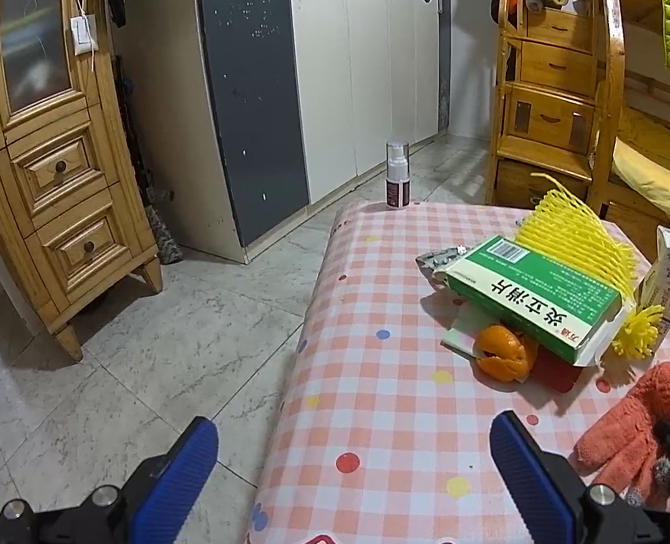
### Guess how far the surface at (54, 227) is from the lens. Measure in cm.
Approximately 76 cm.

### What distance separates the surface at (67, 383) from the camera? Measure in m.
It's 0.84 m away.

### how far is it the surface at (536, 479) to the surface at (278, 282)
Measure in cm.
Roughly 110 cm.

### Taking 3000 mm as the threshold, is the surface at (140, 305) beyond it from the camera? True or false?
False

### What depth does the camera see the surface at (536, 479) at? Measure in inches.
3 in from the camera.

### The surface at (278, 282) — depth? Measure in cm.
I'd estimate 114 cm.

